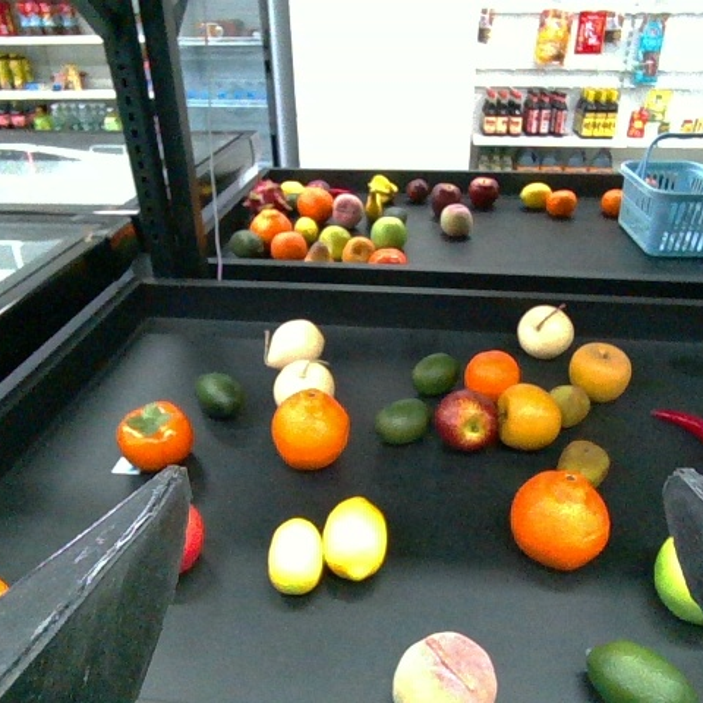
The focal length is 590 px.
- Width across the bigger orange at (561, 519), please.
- 10.3 cm
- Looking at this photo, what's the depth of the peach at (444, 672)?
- 46.1 cm
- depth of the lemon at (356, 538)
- 59.2 cm
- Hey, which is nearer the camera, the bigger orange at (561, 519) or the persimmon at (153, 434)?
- the bigger orange
